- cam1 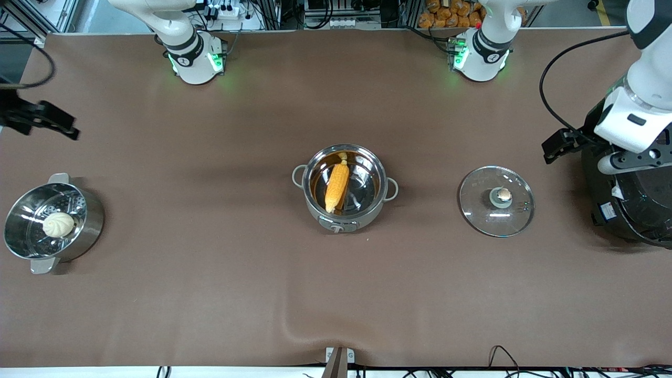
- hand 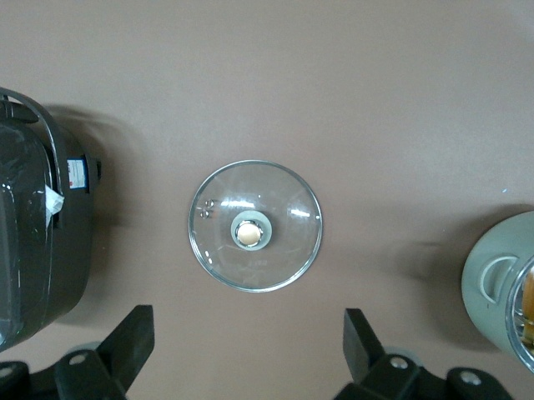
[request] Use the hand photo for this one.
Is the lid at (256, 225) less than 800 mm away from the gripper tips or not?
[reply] yep
